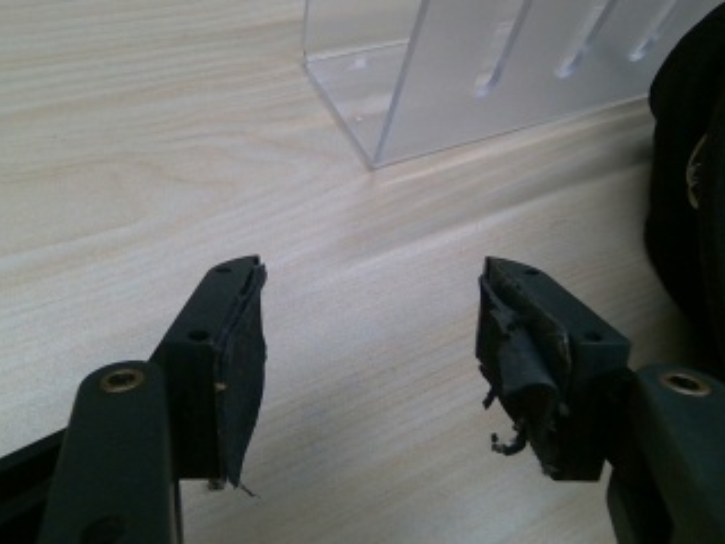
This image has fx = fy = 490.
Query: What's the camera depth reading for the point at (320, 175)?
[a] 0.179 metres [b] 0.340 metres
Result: a
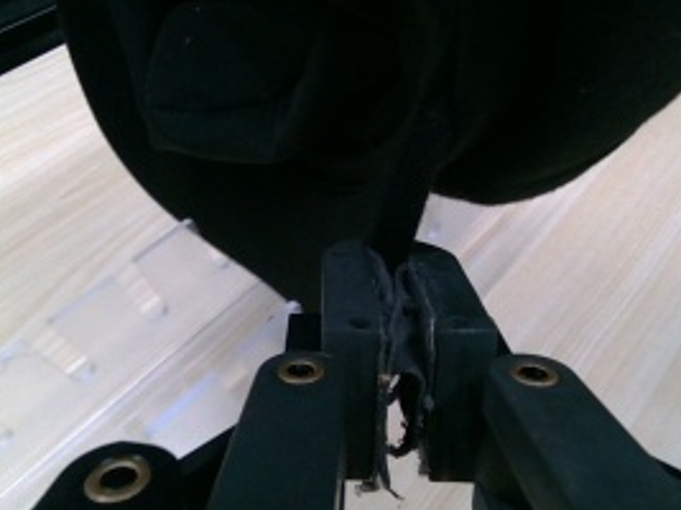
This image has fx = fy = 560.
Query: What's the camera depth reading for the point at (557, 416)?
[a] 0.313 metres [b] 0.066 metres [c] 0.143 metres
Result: b
